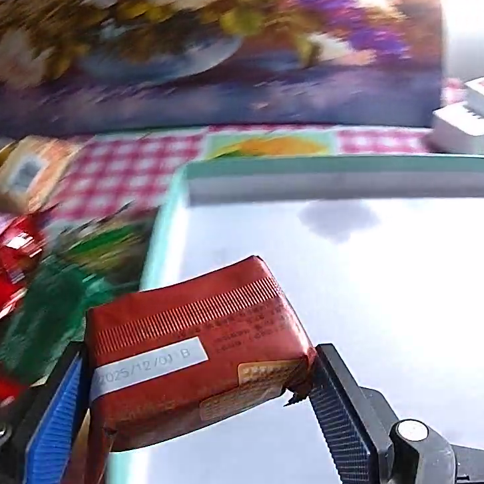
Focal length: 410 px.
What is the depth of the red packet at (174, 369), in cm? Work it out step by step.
True size ≈ 4.2 cm
Endpoints: (138, 293), (202, 427)
Size in pixels = √((202 − 138)² + (427 − 293)²) = 148 px
Distance from the camera = focal length × true size ÷ size in pixels = 410 × 4.2 ÷ 148 = 11.6 cm
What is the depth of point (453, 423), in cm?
15.8
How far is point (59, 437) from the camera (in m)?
0.083
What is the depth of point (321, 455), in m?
0.164
